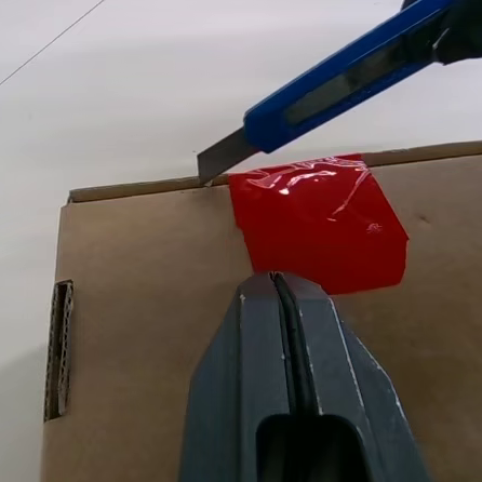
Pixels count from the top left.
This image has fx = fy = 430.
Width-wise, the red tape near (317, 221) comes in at 4.2 cm.
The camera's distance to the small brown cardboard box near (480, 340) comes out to 10.0 cm.
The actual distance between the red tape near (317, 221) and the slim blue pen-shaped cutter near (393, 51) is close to 4.7 cm.
